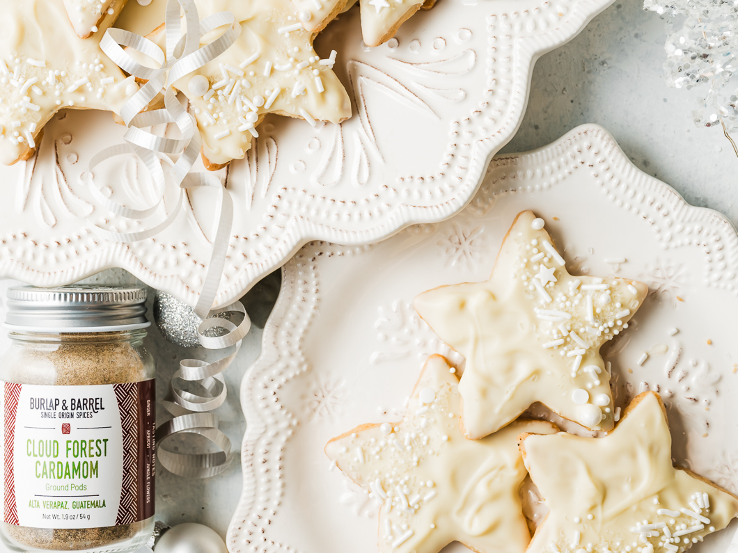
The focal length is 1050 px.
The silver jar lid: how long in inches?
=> 1.9 inches
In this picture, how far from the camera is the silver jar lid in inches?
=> 14.5 inches
